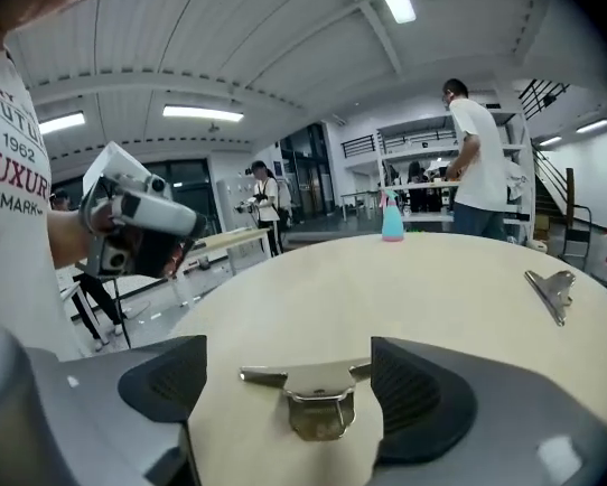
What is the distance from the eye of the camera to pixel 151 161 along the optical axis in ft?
8.407

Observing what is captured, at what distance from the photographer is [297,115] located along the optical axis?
9.339ft

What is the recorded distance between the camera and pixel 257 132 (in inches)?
134.74

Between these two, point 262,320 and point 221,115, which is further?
point 221,115

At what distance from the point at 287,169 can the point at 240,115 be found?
3006mm

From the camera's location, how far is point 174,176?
2985 mm

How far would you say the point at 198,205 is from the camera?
3.460m

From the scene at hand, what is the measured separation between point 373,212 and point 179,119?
18.170 ft

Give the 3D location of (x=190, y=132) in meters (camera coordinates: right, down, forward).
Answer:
(-2.142, -2.212, 2.570)

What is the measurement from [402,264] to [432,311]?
0.200 m

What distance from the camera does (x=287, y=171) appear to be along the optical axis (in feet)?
16.693

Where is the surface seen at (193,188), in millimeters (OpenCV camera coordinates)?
(-2499, -1285, 3320)

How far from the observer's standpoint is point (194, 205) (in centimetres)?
338.1

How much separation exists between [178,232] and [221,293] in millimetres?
310

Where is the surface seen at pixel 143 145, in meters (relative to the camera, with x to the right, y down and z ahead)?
(-2.966, -1.940, 2.156)

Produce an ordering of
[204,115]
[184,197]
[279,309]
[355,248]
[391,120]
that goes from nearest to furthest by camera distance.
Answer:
1. [279,309]
2. [355,248]
3. [204,115]
4. [184,197]
5. [391,120]

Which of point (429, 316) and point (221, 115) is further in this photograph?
point (221, 115)

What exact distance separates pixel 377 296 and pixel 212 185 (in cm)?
415.3

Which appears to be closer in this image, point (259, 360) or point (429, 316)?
point (259, 360)

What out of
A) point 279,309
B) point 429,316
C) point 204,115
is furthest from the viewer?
point 204,115

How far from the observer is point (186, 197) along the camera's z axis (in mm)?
3236

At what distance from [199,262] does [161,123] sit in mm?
2854

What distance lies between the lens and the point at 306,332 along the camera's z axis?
0.230 metres
